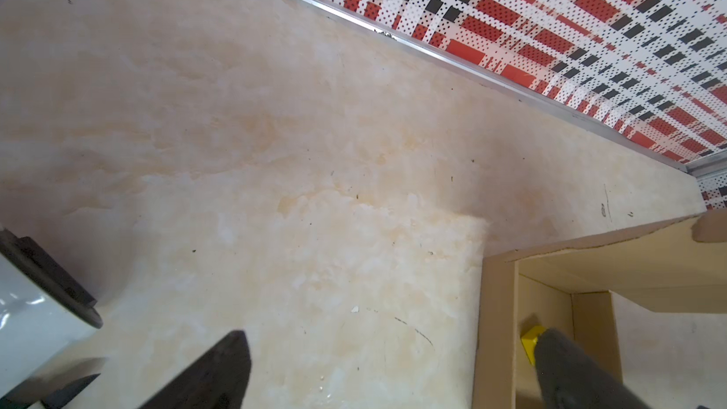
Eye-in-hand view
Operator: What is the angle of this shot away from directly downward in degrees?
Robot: 25°
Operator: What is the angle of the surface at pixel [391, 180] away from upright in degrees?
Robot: 90°
